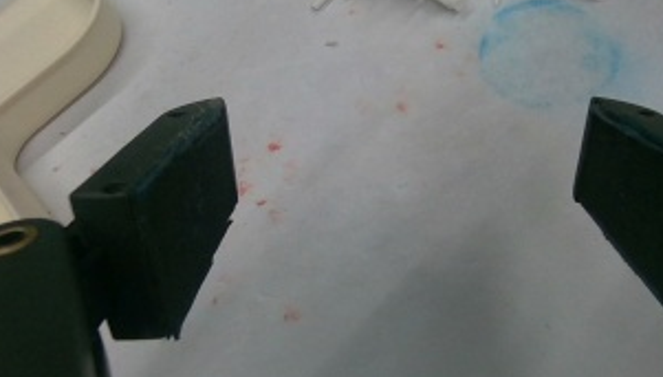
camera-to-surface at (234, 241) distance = 6.1 inches
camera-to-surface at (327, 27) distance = 7.4 inches
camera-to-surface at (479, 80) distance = 6.1 inches
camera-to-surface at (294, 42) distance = 7.5 inches
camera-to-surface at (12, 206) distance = 6.3 inches
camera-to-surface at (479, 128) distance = 5.8 inches
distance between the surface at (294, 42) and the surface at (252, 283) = 3.8 inches
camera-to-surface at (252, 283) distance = 5.8 inches
